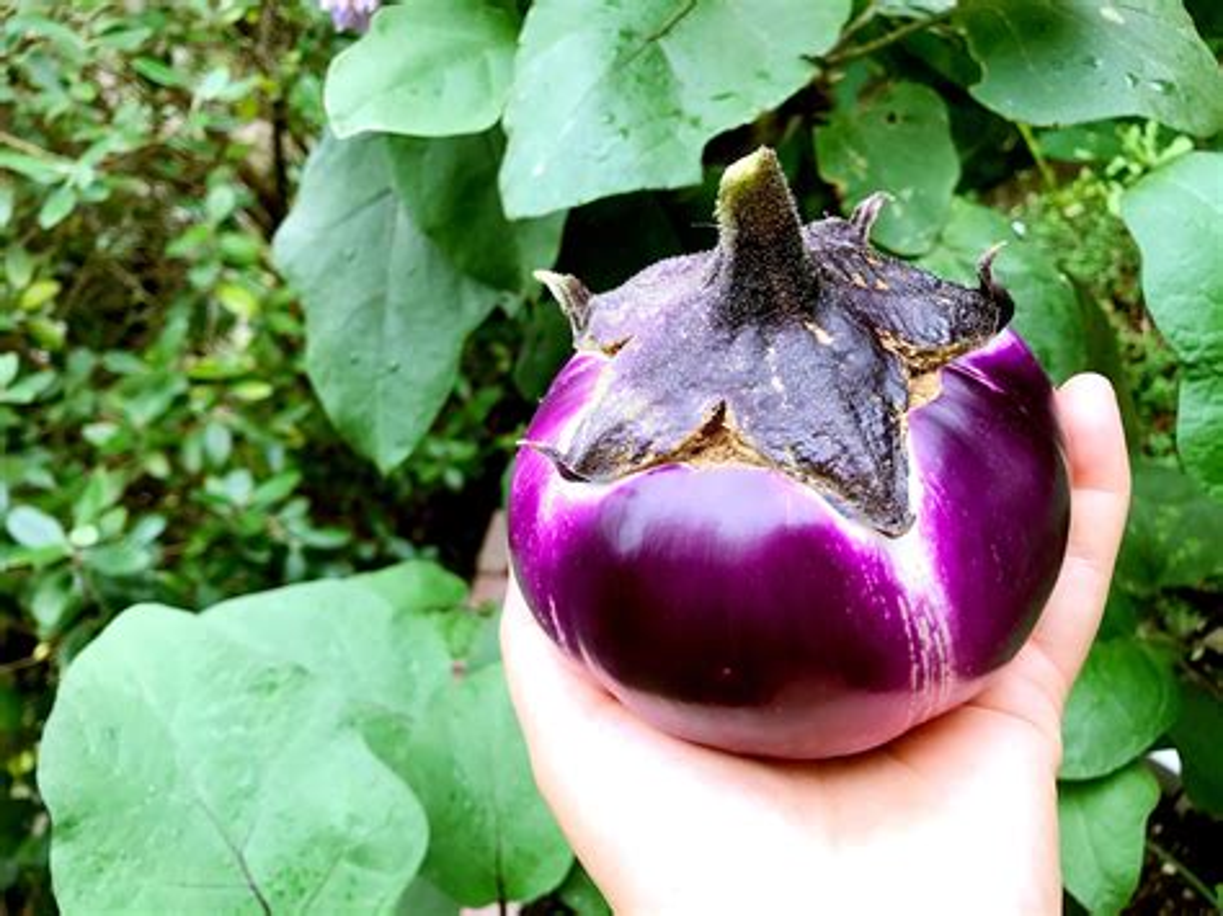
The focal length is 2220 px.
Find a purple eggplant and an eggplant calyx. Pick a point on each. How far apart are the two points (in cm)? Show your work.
Purple eggplant: at (788, 486), depth ≈ 46.0 cm
Eggplant calyx: at (775, 352), depth ≈ 47.8 cm
Gap across the image ≈ 2.9 cm
Depth gap = 47.8 - 46.0 = 1.8 cm
Distance = √(gap across the image² + depth gap²) = √(2.9² + 1.8²) = 3.4 cm
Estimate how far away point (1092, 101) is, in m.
0.603
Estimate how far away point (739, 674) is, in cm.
46.4
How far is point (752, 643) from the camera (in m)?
0.460
